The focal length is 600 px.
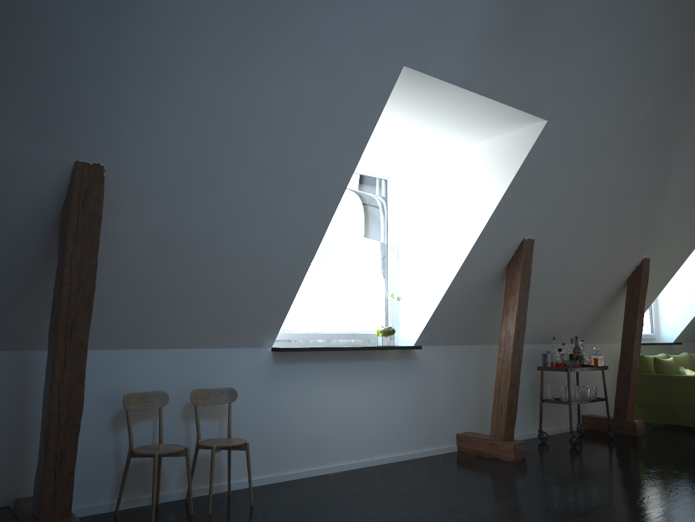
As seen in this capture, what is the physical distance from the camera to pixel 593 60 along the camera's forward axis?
422 cm

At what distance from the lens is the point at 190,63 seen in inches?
113

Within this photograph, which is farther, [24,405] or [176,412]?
[176,412]

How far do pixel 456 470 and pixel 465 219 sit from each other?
1983mm

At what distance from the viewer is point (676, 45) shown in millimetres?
4569

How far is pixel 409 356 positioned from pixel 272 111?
8.95 ft

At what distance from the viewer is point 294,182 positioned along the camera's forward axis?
11.8 feet

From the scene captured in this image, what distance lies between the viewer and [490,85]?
3.90 metres

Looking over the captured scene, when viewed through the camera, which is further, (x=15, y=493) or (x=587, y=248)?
(x=587, y=248)

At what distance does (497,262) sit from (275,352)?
205cm

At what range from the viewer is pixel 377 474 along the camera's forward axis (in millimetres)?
4534

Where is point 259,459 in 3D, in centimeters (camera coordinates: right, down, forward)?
(-62, 139, 422)

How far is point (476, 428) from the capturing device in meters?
5.66

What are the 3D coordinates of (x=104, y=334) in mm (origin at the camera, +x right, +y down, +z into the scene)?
(-1441, 433, 3575)

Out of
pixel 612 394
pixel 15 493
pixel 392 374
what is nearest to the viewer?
pixel 15 493

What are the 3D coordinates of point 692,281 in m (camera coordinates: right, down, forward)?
(4.72, 0.28, 8.23)

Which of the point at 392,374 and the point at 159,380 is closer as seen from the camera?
the point at 159,380

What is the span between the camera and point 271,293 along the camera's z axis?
4.04 metres

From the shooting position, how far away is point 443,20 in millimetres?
3426

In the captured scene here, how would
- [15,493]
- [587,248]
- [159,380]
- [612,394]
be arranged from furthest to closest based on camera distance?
[612,394], [587,248], [159,380], [15,493]

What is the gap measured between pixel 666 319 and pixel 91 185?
8047 millimetres

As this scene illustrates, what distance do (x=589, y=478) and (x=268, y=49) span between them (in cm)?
372

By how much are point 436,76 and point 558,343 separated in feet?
13.2
